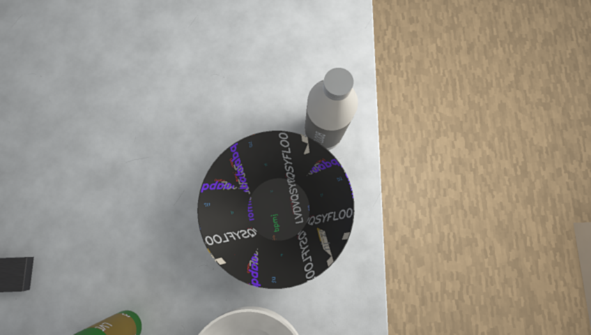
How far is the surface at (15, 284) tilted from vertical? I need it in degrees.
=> 90 deg
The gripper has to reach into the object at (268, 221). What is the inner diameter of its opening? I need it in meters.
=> 0.193 metres
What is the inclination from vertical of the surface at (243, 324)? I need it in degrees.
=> 49 deg
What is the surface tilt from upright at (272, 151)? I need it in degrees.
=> 39 deg
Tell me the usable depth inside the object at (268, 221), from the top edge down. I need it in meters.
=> 0.064 metres
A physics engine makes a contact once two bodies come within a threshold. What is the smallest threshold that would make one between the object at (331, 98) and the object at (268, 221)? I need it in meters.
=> 0.008 metres
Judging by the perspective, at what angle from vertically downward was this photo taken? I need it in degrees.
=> 11 deg
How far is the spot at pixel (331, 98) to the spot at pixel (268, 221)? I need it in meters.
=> 0.208 metres
